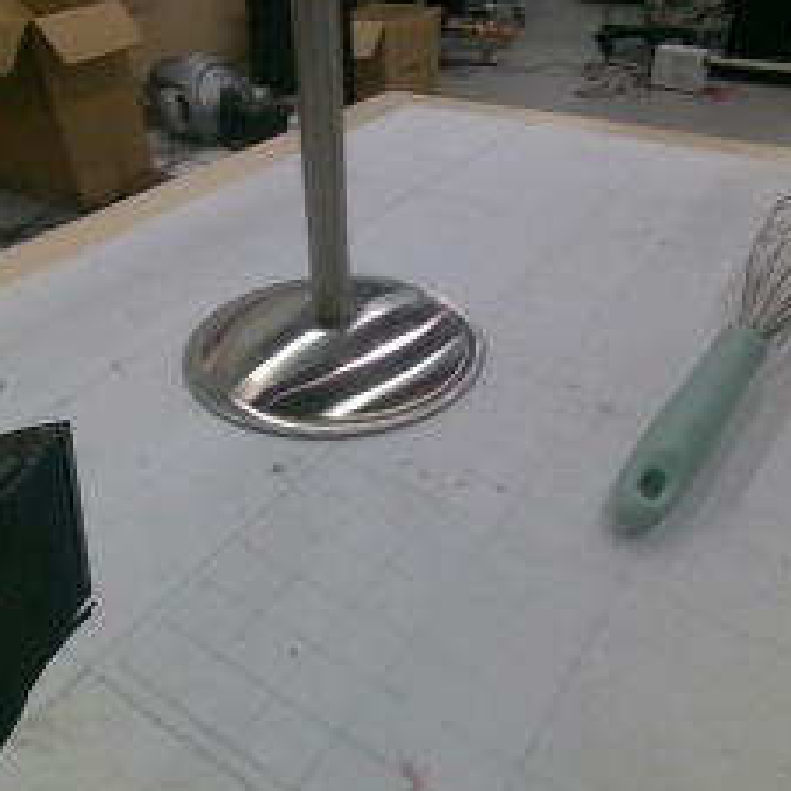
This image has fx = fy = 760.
Width-wise, the whisk handle comes in at 2.2 centimeters.
The whisk handle lies at roughly 28.2 centimeters from the camera.
